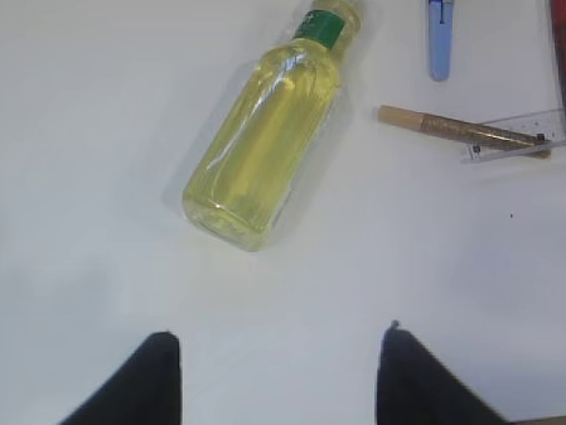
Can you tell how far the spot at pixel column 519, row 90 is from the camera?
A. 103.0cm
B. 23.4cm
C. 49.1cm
C
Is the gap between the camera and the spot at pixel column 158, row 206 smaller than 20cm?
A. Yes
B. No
B
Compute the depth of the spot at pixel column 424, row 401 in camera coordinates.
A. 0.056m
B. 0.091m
B
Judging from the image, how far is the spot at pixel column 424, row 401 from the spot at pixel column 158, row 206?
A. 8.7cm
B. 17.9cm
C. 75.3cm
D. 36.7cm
D
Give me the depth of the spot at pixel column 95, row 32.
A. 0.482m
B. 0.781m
A
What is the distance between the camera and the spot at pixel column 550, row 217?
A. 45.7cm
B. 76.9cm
A
